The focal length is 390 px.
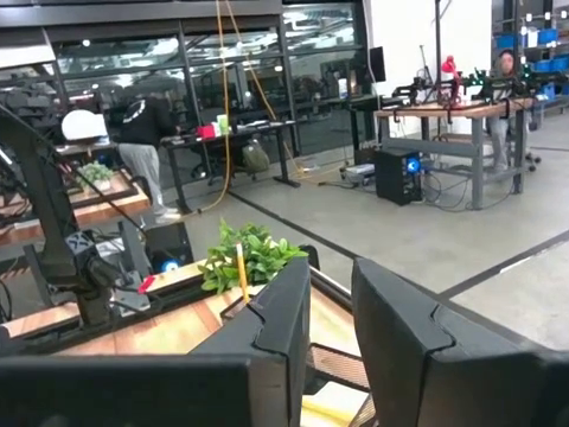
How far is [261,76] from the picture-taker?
4922 millimetres

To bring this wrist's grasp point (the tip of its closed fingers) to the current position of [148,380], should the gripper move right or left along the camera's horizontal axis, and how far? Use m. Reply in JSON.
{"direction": "left", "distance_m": 0.027}

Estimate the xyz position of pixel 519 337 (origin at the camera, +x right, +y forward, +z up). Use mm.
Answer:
(1072, 1703, -564)

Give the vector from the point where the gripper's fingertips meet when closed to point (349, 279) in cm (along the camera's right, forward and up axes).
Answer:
(39.8, 233.4, -40.0)

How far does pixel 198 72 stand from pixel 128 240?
3447 millimetres

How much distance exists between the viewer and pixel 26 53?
4027 mm

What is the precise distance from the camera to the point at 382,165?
3.694 m

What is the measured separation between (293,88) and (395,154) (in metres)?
2.117

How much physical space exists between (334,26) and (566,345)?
15.913 ft

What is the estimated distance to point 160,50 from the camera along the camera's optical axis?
14.691 ft

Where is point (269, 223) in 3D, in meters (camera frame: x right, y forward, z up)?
(-0.133, 3.606, -0.092)

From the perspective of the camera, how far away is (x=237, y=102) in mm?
4831

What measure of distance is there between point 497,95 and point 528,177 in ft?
3.575

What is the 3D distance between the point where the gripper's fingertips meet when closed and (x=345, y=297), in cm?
56.5

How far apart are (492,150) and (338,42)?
2842mm

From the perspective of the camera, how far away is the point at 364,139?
4897 mm

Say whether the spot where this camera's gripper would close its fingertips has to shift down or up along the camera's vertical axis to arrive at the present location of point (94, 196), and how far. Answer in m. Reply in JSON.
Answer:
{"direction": "up", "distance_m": 0.094}

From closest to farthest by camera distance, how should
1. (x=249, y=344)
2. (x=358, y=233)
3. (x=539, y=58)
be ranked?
(x=249, y=344) < (x=358, y=233) < (x=539, y=58)

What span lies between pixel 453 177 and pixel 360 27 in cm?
286.4

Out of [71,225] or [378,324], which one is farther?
[71,225]

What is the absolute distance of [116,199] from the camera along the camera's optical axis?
1.626 metres

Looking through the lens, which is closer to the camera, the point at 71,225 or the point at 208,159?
the point at 71,225

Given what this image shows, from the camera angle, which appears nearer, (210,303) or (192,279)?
(210,303)

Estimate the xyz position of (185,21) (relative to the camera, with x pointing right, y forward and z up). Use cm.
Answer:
(-115.6, 452.2, 224.5)

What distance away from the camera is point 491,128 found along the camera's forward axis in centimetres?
325.4

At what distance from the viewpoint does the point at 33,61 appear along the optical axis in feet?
13.323

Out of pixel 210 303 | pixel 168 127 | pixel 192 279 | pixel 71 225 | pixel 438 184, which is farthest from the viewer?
pixel 168 127
